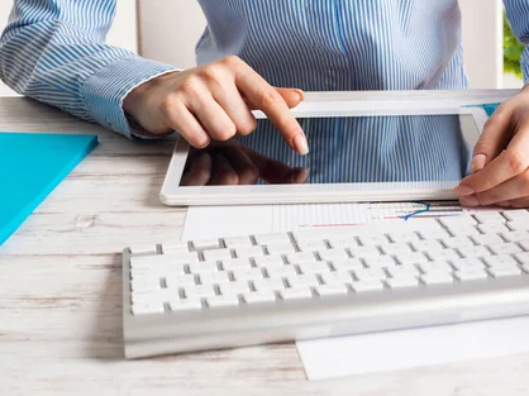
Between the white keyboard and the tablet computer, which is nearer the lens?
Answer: the white keyboard
